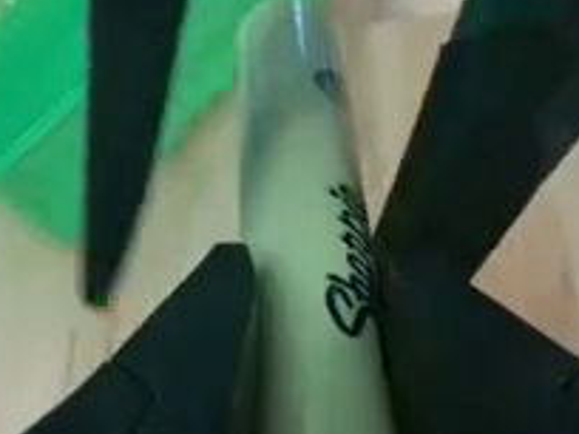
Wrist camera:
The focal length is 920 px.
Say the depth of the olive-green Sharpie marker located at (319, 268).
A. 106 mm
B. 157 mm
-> A. 106 mm
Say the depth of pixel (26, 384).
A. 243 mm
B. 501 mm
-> A. 243 mm
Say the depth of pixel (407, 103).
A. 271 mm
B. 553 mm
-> A. 271 mm
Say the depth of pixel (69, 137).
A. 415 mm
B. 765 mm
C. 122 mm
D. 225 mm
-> D. 225 mm
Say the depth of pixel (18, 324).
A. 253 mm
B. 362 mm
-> A. 253 mm
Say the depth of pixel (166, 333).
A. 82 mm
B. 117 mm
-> A. 82 mm
